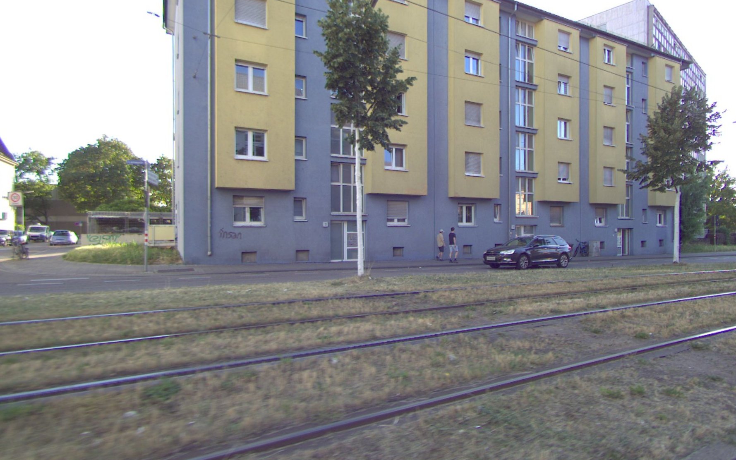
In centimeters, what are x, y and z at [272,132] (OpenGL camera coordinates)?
(-422, 415, -1806)

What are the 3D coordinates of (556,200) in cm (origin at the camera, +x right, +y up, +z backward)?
(1278, 190, -2745)

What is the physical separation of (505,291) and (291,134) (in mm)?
13029

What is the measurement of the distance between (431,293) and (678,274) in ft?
30.9

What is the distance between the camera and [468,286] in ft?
29.8

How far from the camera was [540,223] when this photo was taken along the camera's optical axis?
87.7 feet

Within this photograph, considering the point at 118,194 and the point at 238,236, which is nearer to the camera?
the point at 238,236

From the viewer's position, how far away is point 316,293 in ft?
25.4

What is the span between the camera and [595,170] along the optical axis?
93.1 feet

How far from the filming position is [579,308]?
6778mm

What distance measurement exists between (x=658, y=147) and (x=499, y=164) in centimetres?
863

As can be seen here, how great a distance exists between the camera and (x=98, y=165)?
43.3m

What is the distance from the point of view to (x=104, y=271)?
1417 cm

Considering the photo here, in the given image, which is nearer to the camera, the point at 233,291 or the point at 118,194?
the point at 233,291

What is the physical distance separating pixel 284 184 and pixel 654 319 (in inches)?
591

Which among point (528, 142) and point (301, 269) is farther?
point (528, 142)

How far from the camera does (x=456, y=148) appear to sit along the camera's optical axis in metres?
22.7

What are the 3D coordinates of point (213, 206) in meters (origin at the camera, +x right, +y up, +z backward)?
(-6.62, 0.96, -17.56)

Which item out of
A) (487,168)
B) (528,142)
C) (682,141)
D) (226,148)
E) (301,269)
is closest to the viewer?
(301,269)

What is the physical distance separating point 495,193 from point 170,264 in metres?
17.6

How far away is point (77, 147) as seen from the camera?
43.1 m

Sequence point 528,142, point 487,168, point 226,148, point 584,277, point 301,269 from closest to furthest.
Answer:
1. point 584,277
2. point 301,269
3. point 226,148
4. point 487,168
5. point 528,142

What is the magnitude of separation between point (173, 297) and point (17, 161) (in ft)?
275
